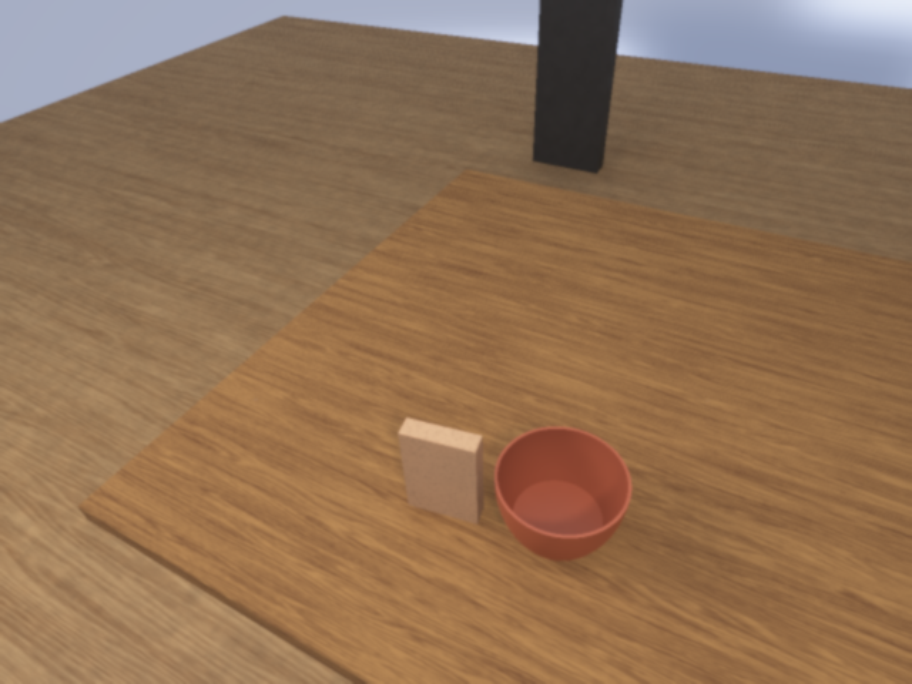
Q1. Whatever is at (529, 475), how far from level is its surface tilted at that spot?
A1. 67°

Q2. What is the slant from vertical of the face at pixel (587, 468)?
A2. 17°

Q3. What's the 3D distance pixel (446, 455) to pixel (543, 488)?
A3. 15.2 centimetres

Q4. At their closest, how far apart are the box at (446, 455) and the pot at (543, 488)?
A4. 1.3 centimetres

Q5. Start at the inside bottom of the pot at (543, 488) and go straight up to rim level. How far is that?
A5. 7.0 centimetres

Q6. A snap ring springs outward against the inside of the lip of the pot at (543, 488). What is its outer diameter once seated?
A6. 13.2 centimetres

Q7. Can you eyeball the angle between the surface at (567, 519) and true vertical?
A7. 90°

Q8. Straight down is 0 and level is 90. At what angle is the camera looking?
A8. 49°

